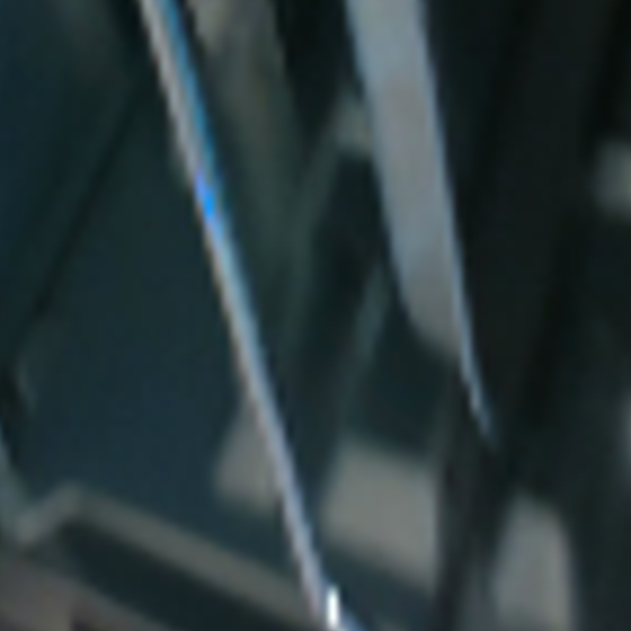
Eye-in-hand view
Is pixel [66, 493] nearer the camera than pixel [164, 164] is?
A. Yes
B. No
A. Yes
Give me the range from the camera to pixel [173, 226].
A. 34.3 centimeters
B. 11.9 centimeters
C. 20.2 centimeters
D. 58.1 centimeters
C. 20.2 centimeters
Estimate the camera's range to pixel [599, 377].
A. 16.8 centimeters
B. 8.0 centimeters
A. 16.8 centimeters
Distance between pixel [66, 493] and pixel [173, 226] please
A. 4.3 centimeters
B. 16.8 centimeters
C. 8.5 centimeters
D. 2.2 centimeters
A. 4.3 centimeters
